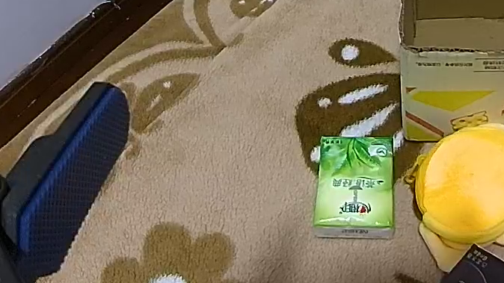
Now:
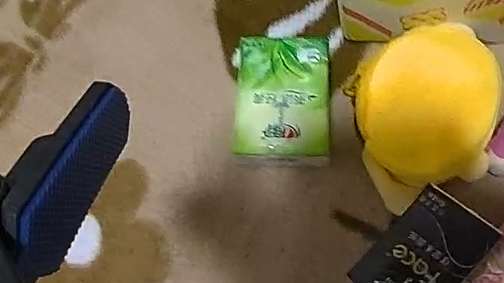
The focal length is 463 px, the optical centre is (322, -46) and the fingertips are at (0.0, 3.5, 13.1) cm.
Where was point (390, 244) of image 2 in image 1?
out of view
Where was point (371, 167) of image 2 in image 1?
[426, 236]
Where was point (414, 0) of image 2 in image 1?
[462, 105]
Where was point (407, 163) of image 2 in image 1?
[456, 229]
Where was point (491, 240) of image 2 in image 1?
out of view
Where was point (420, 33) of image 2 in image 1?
[466, 132]
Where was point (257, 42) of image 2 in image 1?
[335, 140]
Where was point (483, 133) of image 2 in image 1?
out of view
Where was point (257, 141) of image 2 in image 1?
[335, 215]
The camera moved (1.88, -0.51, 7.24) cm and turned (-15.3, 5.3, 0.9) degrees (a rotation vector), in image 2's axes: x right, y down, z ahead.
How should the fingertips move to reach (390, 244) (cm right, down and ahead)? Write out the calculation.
In image 1: out of view, so can't triangulate
Estimated depth ≈ 18.6 cm
Right of the camera ≈ 3.2 cm
Down from the camera ≈ 13.8 cm
Offset = (right, down, depth) - fingertips = (3.2, 13.8, 18.6) - (0.0, 3.5, 13.1) = (3.2, 10.3, 5.5) cm
Between the fingers? no
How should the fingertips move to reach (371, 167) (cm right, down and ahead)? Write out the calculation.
In image 1: (426, 236)
Lens distortion: too large to triangulate
Estimated depth ≈ 22.5 cm
Right of the camera ≈ 2.6 cm
Down from the camera ≈ 11.3 cm
Offset = (right, down, depth) - fingertips = (2.6, 11.3, 22.5) - (0.0, 3.5, 13.1) = (2.6, 7.8, 9.4) cm
Between the fingers? no
